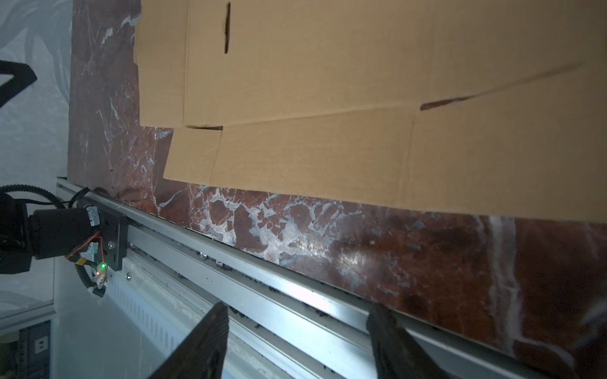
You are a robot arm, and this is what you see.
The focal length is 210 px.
Compare the depth of point (233, 206) and point (506, 97); which is closer to the camera? Answer in a sentence.
The nearer to the camera, of point (233, 206) and point (506, 97), is point (506, 97).
How far away does point (459, 55) sit from the point where this was shot? No need to be exact. Answer in a sentence.
The camera is separated from point (459, 55) by 95 mm.
Kindly provide the distance between point (266, 186) and point (309, 309). No need to be exact. Answer in a sentence.
As the crow flies, point (266, 186) to point (309, 309) is 83 mm.
